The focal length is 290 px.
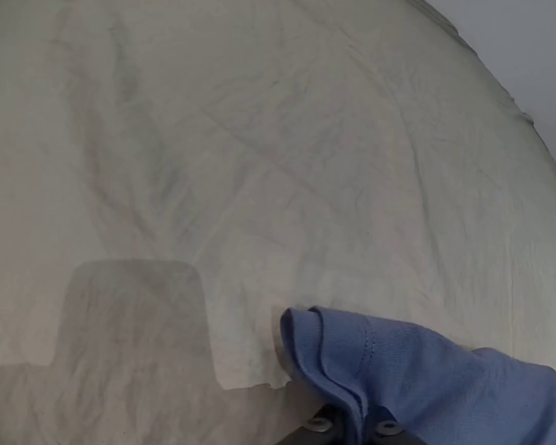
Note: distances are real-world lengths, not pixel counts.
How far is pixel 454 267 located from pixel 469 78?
1.983 ft

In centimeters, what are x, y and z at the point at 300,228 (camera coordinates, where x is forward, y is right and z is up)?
(14.4, 1.1, -0.3)

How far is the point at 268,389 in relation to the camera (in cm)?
10.1

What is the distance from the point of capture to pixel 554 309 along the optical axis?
247 millimetres

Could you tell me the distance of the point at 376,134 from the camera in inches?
8.45

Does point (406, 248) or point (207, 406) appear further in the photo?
point (406, 248)

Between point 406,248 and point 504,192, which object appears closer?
point 406,248

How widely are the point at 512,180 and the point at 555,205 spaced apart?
331mm

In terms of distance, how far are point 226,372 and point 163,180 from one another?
85mm

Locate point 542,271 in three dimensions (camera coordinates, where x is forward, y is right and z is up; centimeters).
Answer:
(26.9, 34.1, -5.1)

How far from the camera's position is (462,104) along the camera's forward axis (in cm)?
38.8

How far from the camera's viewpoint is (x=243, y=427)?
90 mm

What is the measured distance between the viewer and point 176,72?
162mm

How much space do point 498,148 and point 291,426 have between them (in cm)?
50.3

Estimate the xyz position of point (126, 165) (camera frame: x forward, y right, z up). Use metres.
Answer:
(0.124, -0.069, 0.027)

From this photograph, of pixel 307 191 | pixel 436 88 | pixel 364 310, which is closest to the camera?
pixel 364 310

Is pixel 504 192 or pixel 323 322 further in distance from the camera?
pixel 504 192

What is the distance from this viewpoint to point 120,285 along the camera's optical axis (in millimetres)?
102

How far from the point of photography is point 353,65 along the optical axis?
26.0cm

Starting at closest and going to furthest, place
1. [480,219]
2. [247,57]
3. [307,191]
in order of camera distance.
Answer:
1. [307,191]
2. [247,57]
3. [480,219]

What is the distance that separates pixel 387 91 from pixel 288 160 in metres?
0.17

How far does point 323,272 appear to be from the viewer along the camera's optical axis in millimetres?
137

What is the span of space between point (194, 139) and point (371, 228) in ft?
0.35
